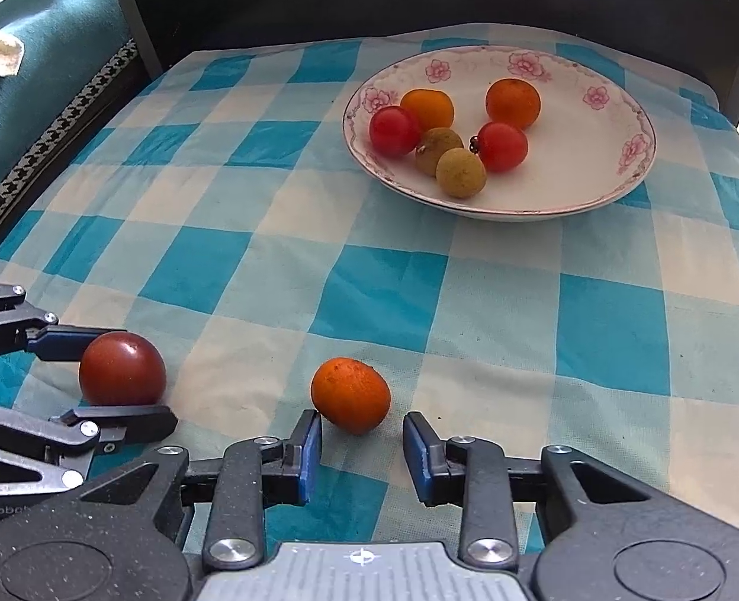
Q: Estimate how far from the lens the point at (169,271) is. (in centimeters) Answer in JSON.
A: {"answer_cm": 24.4}
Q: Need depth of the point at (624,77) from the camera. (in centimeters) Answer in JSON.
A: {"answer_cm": 26.5}
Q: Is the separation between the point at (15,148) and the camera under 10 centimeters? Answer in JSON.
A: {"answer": false}
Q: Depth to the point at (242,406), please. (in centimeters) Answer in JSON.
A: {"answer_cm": 18.8}
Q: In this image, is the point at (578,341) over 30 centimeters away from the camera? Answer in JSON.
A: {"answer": false}
